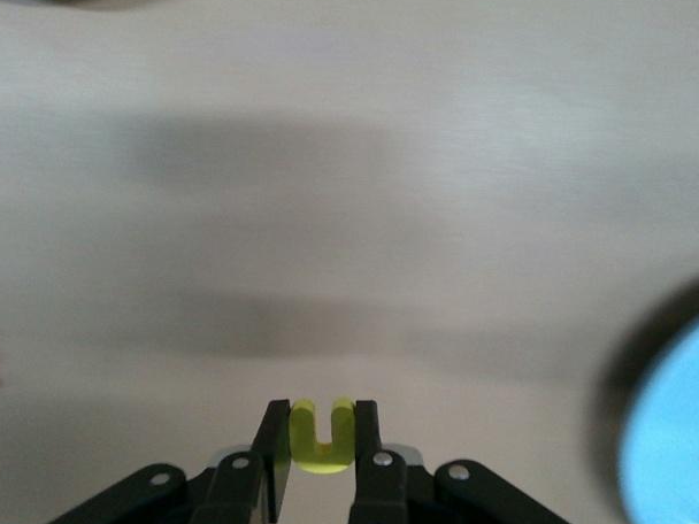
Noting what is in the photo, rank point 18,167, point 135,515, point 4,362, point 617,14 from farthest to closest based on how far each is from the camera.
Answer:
point 4,362 > point 18,167 > point 617,14 > point 135,515

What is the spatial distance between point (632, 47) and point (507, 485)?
0.20 m

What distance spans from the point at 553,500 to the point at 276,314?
20.0 centimetres

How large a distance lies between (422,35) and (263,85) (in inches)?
3.04

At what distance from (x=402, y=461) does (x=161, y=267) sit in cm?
17.0

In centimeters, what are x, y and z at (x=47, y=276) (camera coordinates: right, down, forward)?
(-16.2, 0.8, 23.7)

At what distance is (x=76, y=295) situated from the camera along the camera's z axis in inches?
9.42

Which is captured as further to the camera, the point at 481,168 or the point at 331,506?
the point at 331,506

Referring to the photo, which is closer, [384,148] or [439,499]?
[439,499]

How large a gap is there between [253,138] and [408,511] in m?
0.18

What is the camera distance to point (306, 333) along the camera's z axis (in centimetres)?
24.1

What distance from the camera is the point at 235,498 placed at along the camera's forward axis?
0.10 metres

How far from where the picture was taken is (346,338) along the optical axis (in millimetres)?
242

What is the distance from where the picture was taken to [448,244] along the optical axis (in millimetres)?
227

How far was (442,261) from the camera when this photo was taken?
0.753ft

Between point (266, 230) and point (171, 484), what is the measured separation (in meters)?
0.14

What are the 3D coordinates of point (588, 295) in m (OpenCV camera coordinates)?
(0.126, 0.018, 0.232)

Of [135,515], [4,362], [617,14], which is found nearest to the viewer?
[135,515]

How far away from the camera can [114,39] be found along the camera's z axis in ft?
0.68

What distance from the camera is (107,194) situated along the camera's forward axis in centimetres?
22.5

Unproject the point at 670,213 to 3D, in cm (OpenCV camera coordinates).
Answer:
(16.1, -2.5, 22.0)

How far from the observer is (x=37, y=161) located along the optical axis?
8.72 inches

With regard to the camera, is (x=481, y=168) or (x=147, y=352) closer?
(x=481, y=168)
